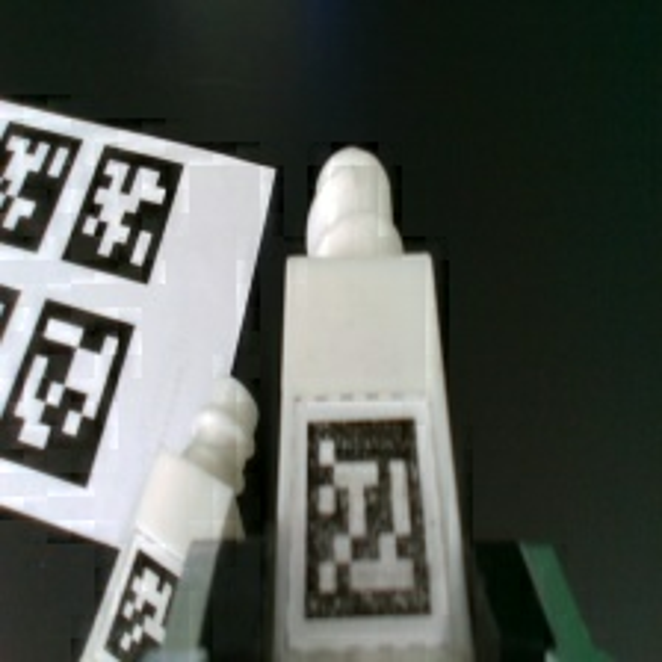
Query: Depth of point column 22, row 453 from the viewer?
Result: 0.195 meters.
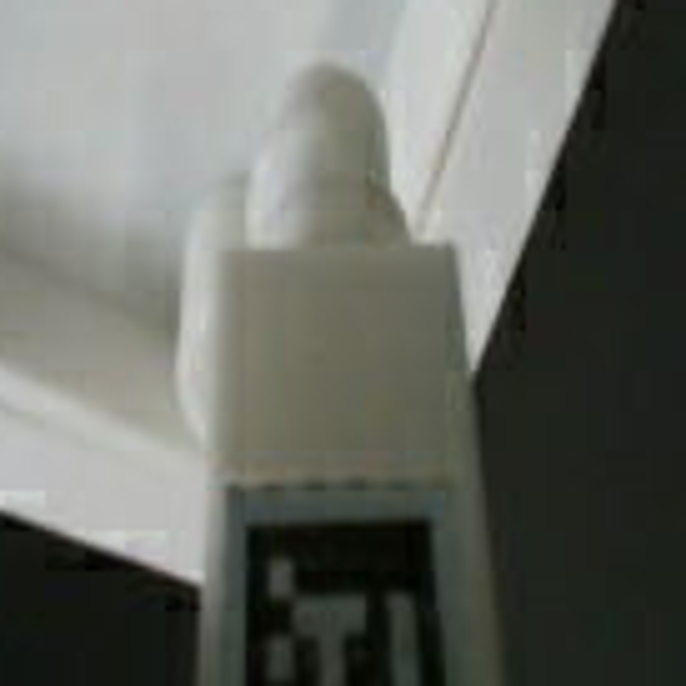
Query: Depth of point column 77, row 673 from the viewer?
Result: 0.265 meters.
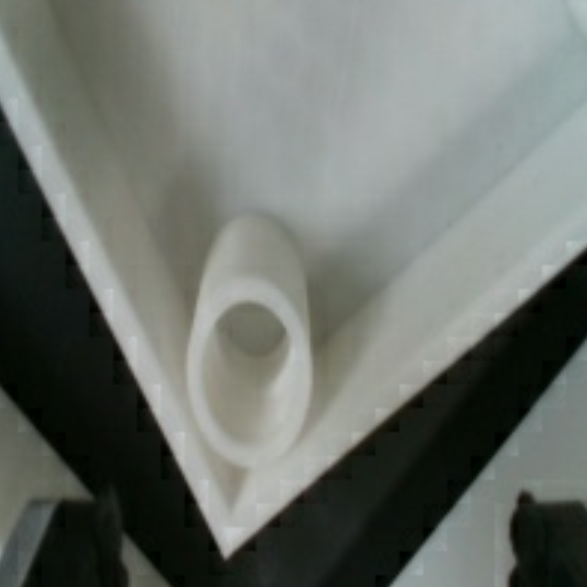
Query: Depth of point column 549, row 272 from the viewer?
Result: 0.114 meters.
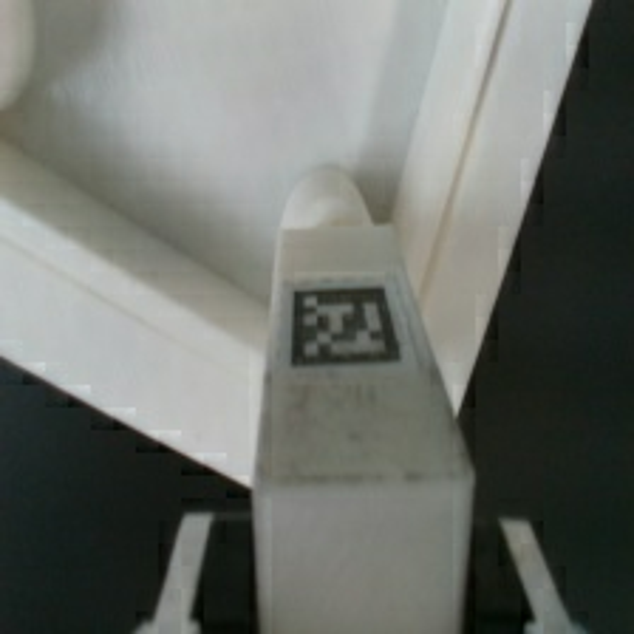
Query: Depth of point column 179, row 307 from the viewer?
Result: 0.134 meters.
